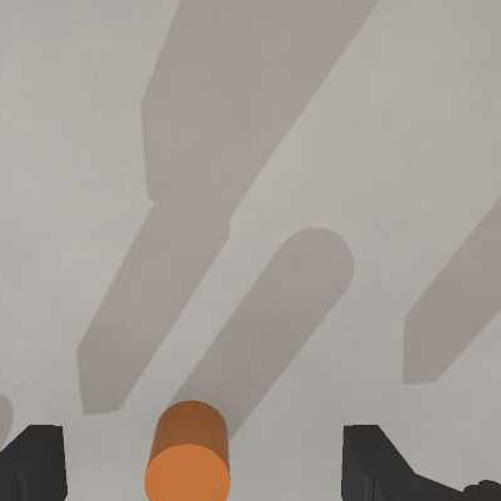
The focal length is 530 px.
Input: The cap located at x=189, y=462 sideways from the fingers: how far?
Output: 0.002m left
Input: Is the surface at x=385, y=324 positioned less than 0.08m from the arm's fingertips?
1: No
2: Yes
Output: 2
Input: Can you tell me how I should move the hand, sideways, vertically and forward or back, to get to the surface at x=332, y=183?
1: 0.034m right, 0.072m down and 0.012m forward
2: 0.034m left, 0.072m up and 0.012m forward
3: 0.034m right, 0.072m up and 0.012m forward
4: 0.034m left, 0.072m down and 0.012m forward
Output: 3
Input: Tell me the distance from the camera to the cap located at x=189, y=462.
1: 0.080m
2: 0.127m
Output: 2
